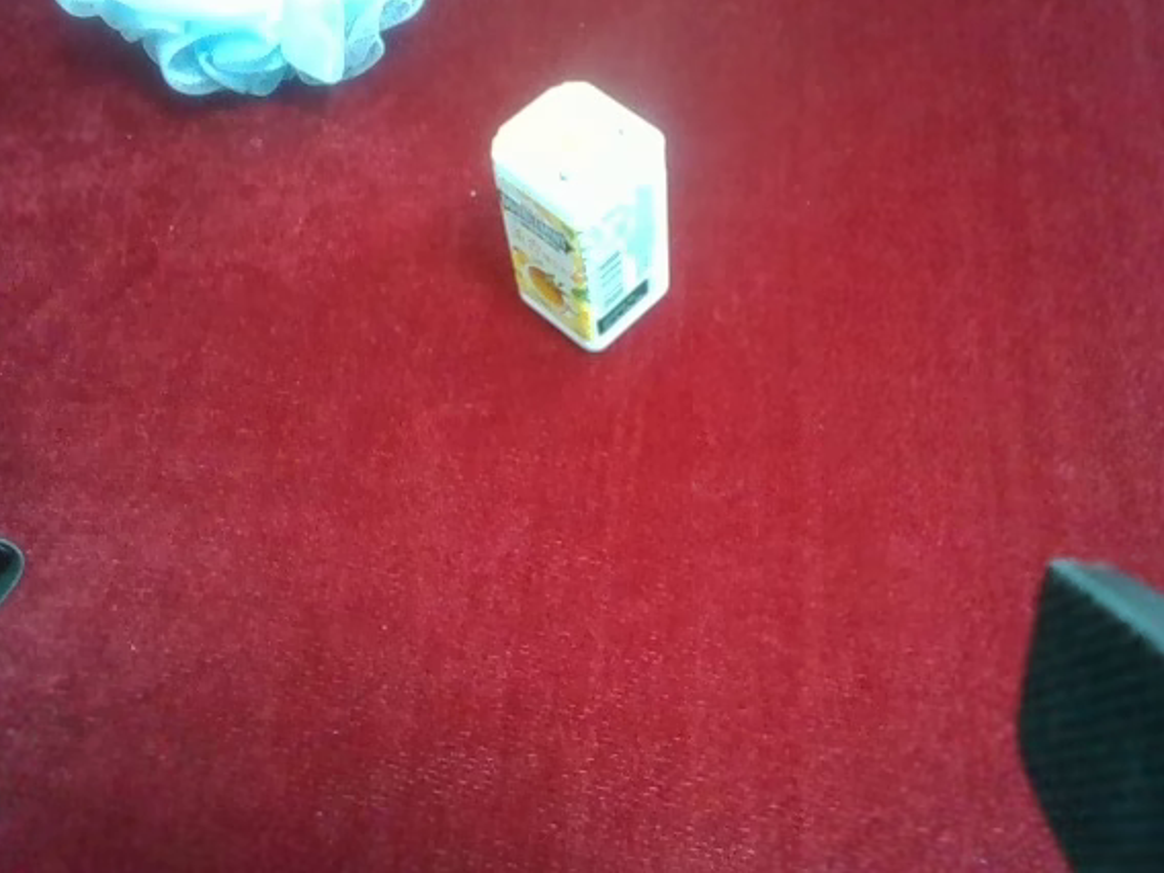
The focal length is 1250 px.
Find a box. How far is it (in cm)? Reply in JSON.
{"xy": [576, 160], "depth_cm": 37.8}
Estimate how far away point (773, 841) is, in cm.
34.5
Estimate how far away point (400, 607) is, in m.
0.39
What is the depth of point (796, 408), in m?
0.42
